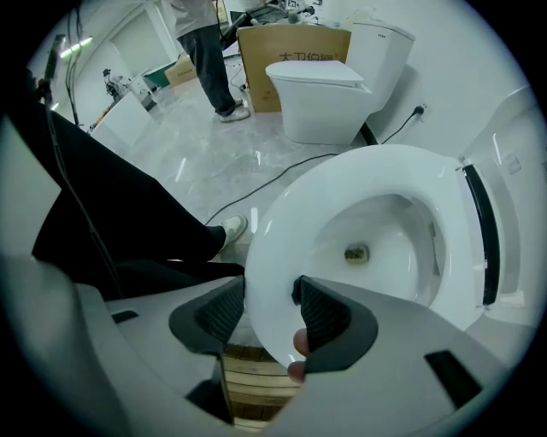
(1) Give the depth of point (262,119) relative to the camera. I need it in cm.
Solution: 84.0 cm
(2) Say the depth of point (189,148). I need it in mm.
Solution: 823 mm
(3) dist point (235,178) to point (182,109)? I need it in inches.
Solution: 55.2 in
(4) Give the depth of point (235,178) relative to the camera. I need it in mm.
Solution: 699 mm
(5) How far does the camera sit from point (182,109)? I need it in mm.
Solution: 1074 mm
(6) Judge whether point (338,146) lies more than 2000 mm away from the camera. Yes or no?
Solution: no
